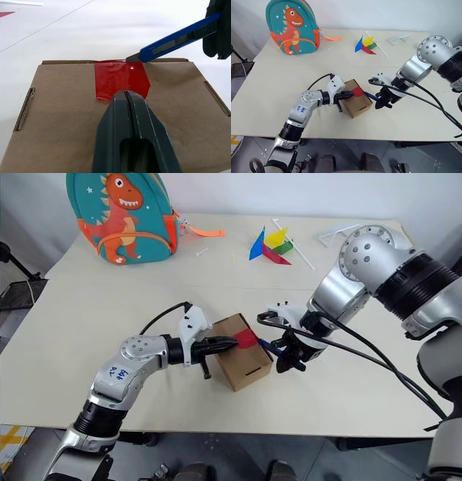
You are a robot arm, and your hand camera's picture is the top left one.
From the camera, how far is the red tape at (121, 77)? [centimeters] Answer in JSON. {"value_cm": 12.5}
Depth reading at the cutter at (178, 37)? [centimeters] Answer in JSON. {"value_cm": 13.5}
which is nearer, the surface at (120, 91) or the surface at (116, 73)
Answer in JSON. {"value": "surface at (120, 91)"}
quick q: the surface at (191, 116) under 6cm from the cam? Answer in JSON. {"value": false}
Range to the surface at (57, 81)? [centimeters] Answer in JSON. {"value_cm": 11.9}
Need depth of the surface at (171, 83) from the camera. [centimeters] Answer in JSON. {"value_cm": 12.5}
